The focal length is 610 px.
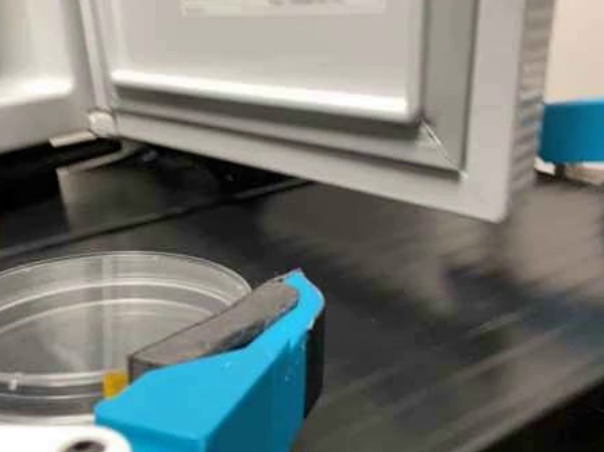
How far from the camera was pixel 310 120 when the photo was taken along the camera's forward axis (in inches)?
12.25

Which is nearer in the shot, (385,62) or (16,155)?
(385,62)

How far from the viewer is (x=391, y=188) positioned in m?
0.290

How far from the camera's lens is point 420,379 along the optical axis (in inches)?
8.79

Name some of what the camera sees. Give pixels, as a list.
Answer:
- clear petri dish (76, 317)

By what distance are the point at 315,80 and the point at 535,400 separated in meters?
0.177

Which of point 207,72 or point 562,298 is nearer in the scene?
point 562,298

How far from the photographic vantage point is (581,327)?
0.830 ft

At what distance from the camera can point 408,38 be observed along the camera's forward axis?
260mm

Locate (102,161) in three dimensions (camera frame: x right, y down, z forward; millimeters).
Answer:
(-168, -55, 507)

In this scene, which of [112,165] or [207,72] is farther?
[112,165]

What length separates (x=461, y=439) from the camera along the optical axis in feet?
0.638

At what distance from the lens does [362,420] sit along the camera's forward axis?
0.204m

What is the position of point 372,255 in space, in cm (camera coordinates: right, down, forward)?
(3.7, 1.6, 32.4)

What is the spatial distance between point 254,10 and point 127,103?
14.6 cm

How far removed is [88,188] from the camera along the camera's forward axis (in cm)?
46.5

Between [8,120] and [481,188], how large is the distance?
336 millimetres

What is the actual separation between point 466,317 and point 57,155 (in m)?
0.339
